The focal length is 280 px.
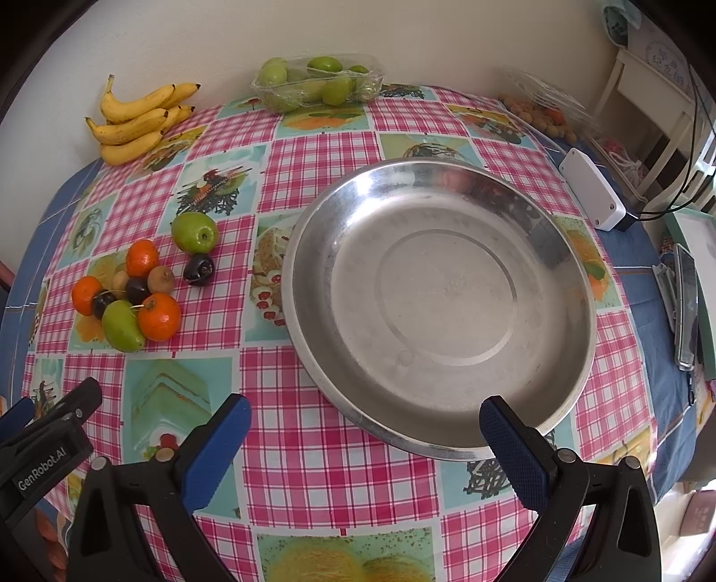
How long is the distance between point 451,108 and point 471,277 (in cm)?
32.1

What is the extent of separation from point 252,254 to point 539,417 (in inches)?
9.53

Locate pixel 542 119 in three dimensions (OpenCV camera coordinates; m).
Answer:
(0.314, -0.344, 0.312)

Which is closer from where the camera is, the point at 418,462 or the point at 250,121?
the point at 418,462

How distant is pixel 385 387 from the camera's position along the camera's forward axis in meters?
0.171

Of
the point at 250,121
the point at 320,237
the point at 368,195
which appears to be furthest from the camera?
the point at 250,121

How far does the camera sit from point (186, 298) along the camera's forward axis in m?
0.194

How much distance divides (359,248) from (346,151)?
0.449 feet

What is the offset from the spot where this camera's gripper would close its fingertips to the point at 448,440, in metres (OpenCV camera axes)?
(0.046, 0.032, 0.005)

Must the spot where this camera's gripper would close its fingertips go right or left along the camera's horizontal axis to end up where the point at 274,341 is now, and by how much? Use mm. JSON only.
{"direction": "left", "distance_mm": 62}

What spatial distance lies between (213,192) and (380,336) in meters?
0.231

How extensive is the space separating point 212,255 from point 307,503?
8.15 inches

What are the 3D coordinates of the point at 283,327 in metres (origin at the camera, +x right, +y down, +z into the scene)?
(-0.055, 0.008, 0.185)

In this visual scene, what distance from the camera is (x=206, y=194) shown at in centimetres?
24.0

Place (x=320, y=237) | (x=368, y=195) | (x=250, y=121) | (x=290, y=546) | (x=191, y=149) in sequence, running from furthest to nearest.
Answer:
1. (x=250, y=121)
2. (x=191, y=149)
3. (x=368, y=195)
4. (x=320, y=237)
5. (x=290, y=546)

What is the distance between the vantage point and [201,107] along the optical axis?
1.091 ft

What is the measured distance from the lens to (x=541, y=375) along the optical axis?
0.557 feet

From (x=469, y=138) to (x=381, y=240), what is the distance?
0.715ft

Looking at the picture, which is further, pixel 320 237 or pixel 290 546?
pixel 320 237

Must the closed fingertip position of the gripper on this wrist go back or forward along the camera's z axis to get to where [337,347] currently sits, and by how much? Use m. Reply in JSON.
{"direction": "forward", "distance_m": 0.047}

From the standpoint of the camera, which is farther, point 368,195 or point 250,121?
point 250,121

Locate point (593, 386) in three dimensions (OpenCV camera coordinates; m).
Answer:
(0.196, 0.060, 0.167)

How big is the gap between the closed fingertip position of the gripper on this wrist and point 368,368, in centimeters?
4.6

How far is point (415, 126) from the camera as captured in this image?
0.284 metres

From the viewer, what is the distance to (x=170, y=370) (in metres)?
0.170

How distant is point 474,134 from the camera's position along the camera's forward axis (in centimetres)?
28.6

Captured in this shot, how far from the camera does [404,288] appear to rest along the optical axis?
0.653 feet
